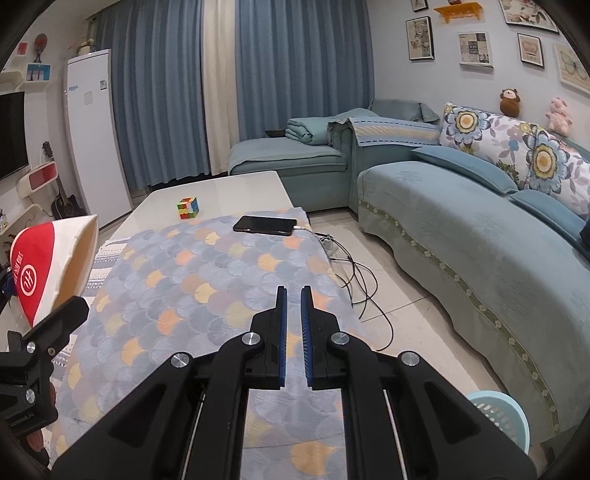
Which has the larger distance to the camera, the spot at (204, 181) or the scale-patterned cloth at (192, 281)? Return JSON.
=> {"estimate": "spot at (204, 181)"}
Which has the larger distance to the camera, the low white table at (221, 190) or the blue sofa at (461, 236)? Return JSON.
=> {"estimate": "low white table"}
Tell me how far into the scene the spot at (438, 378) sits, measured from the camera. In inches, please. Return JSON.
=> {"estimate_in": 2.1}
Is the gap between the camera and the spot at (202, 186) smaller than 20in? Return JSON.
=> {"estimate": false}
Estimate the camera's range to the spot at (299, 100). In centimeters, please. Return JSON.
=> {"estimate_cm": 200.2}
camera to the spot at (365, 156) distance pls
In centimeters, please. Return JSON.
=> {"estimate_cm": 115.8}
